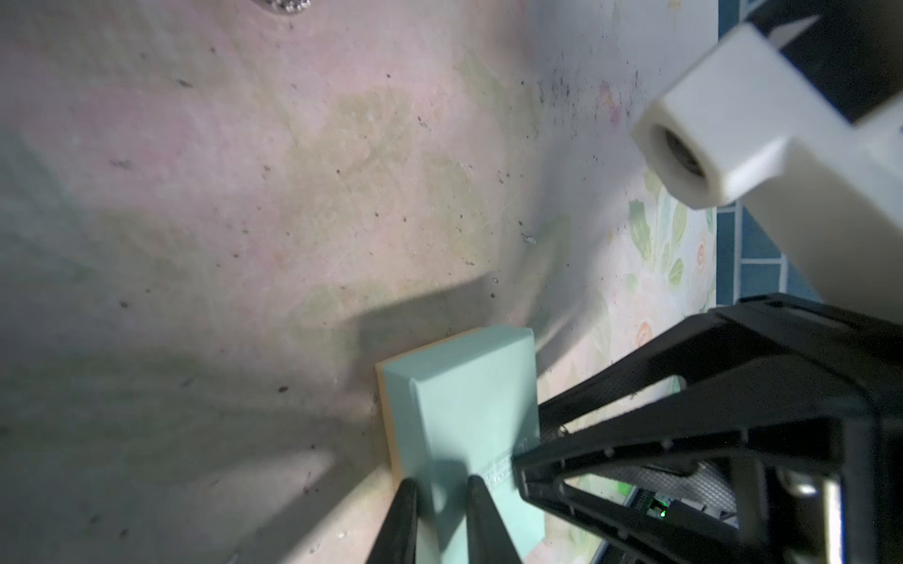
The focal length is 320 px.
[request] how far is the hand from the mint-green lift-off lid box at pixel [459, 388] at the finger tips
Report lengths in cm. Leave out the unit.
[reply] 2.9
